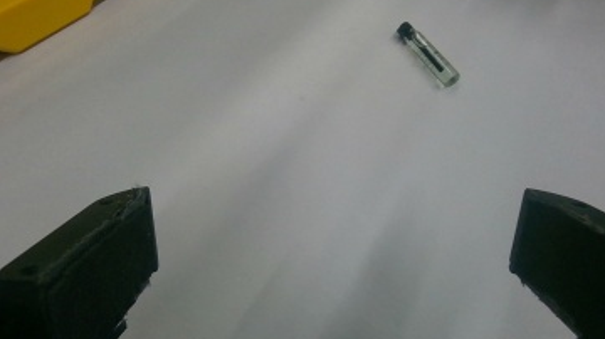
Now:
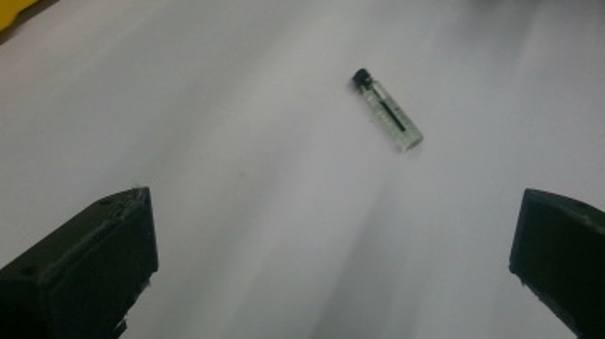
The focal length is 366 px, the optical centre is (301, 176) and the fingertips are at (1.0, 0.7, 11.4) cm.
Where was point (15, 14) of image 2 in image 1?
out of view
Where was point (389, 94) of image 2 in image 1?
[429, 41]
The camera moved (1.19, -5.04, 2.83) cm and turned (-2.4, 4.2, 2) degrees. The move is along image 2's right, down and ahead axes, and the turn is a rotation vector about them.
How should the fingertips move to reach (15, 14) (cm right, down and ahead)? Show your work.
In image 1: out of view, so can't triangulate
Estimated depth ≈ 19.3 cm
Right of the camera ≈ -15.2 cm
Down from the camera ≈ -8.7 cm
From the fingertips = (right, down, depth) - fingertips = (-15.2, -8.7, 19.3) - (1.0, 0.7, 11.4) = (-16.2, -9.4, 7.9) cm
If I closed now, would that point be between the fingertips? no
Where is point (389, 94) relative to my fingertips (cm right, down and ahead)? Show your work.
In image 1: (429, 41)
Lens distortion: small
Corrected for the turn = (429, 41) rotated by (2.4, -4.2, -2) degrees = (396, 23)
Parallax in y = 23 - 94 = -71 px
Pixels from centre = 23 - 176 = -153 px
Depth = (focal length · move down - pixels from centre · move ahead) / parallax = (366 · (-5.04) - (-153) · 2.83) / (-71) = (-1844.64 - (-432.99)) / (-71) = -1411.65 / (-71) = 19.9 cm
Right of the camera = (x - centre x) · depth / focal length = (389 - 301) · 19.9 / 366 = 4.8 cm
Down from the camera = (y - centre y) · depth / focal length = (94 - 176) · 19.9 / 366 = -4.5 cm
From the fingertips = (right, down, depth) - fingertips = (4.8, -4.5, 19.9) - (1.0, 0.7, 11.4) = (3.8, -5.2, 8.5) cm
If I closed now, would that point be between the fingertips? no
